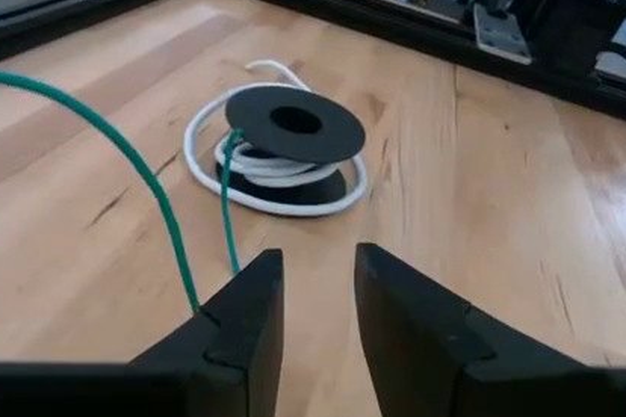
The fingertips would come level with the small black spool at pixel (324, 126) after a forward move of thirteen centimetres.
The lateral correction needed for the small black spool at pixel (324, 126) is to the right.
